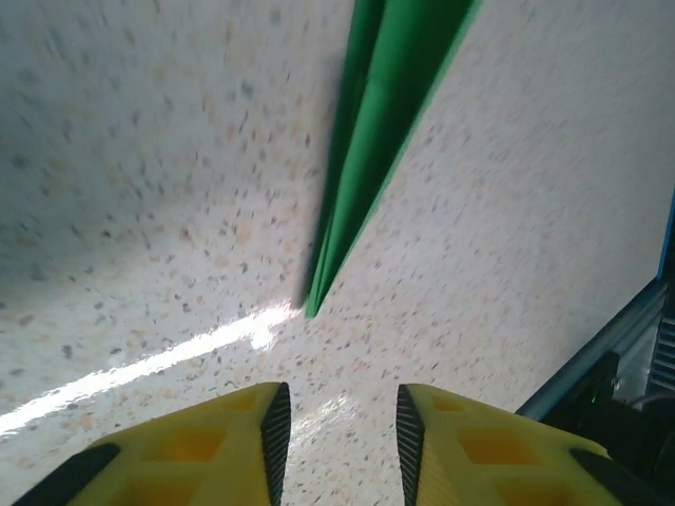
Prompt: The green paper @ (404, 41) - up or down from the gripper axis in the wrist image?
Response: up

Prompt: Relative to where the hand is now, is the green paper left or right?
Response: right

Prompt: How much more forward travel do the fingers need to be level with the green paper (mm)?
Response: 128

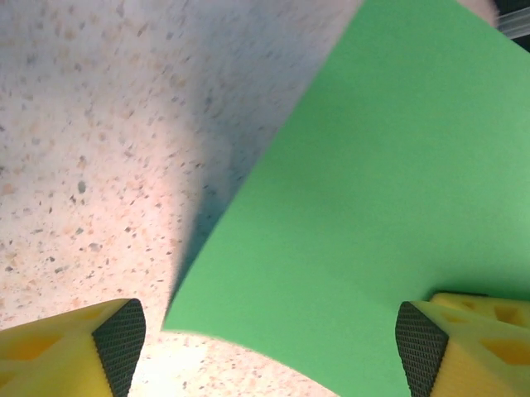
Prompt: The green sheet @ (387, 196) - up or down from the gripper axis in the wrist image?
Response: up

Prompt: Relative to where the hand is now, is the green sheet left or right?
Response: right

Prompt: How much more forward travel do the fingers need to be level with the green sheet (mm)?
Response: 58

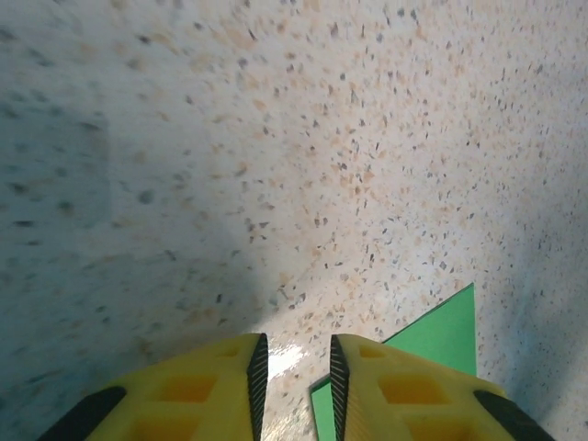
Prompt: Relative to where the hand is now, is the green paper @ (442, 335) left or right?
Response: right

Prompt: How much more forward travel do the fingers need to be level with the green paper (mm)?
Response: 50

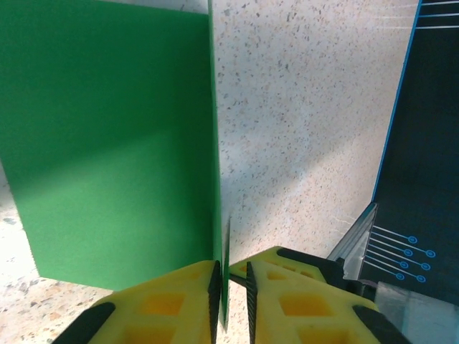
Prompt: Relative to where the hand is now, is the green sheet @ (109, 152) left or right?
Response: left

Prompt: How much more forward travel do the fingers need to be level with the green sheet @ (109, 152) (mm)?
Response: 39

